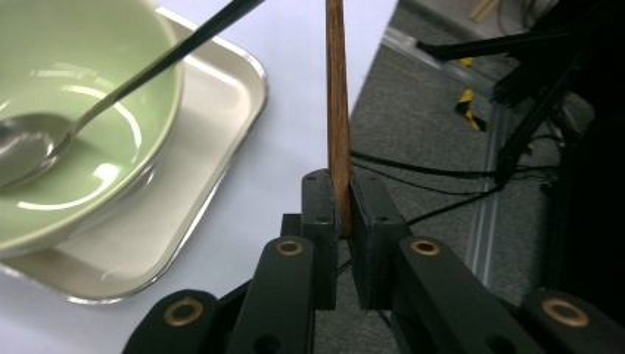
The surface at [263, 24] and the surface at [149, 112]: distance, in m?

0.112 metres or so.

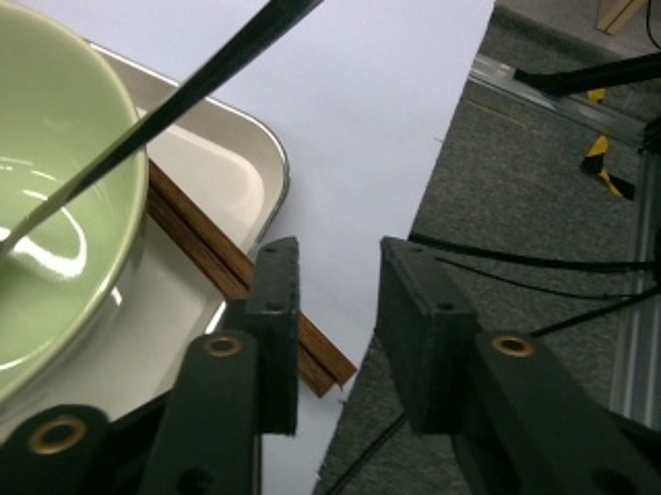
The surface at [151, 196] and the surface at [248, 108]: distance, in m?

0.066 metres or so.

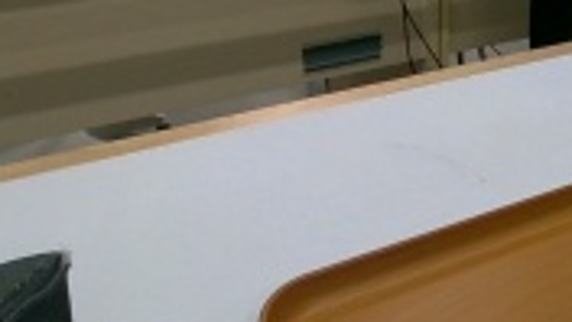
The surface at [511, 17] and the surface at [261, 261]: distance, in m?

1.624 metres or so.

